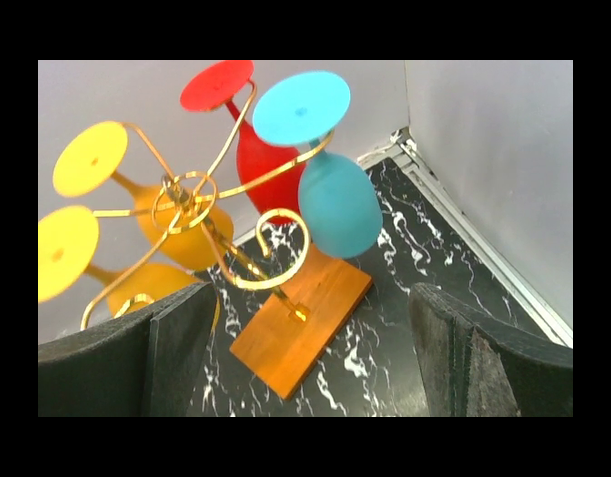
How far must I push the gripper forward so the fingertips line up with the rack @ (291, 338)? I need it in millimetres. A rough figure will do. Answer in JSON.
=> {"estimate_mm": 152}
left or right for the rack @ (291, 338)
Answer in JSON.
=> {"estimate": "left"}
